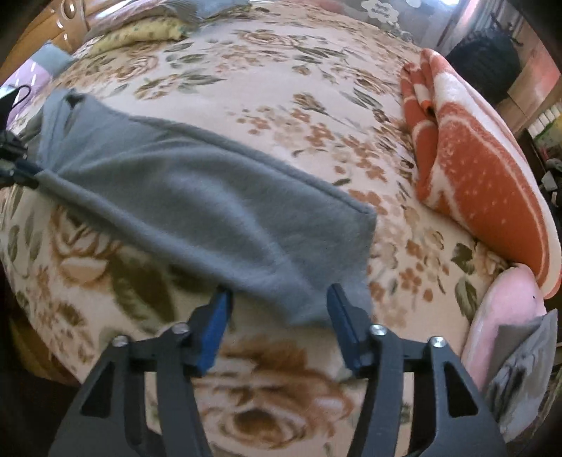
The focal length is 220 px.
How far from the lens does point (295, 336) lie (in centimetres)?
14.9

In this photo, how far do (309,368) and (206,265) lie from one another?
110 mm

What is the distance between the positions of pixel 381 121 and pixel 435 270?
24.4 cm

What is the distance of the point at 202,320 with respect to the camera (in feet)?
0.276

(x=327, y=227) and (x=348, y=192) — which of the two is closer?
(x=327, y=227)

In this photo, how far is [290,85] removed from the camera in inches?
11.74

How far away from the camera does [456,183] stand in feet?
0.564

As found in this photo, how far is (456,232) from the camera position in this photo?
207 millimetres

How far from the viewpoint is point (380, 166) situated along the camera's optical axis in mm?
237

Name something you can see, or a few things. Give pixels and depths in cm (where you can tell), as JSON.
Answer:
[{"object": "bed", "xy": [266, 105], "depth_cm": 26.5}, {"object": "pink cushion", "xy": [502, 312]}, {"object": "grey pants", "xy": [197, 210], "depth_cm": 15.9}]

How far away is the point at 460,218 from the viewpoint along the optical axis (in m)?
0.188

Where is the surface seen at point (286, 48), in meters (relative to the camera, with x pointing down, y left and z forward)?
(-0.430, -0.016, 0.370)

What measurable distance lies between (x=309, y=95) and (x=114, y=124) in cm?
29.8

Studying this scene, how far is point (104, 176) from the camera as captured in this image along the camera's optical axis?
6.46 inches

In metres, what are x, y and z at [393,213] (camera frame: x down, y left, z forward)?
(-0.019, -0.122, 0.207)

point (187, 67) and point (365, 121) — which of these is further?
point (187, 67)

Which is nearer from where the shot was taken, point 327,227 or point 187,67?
point 327,227
